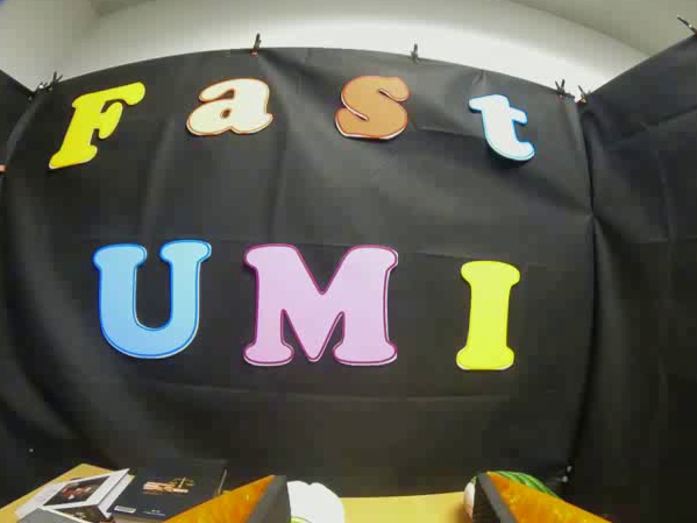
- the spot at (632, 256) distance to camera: 0.873 m
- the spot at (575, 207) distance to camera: 1.037 m
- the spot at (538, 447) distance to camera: 0.862 m
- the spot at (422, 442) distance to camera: 0.839 m
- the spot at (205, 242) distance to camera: 0.929 m
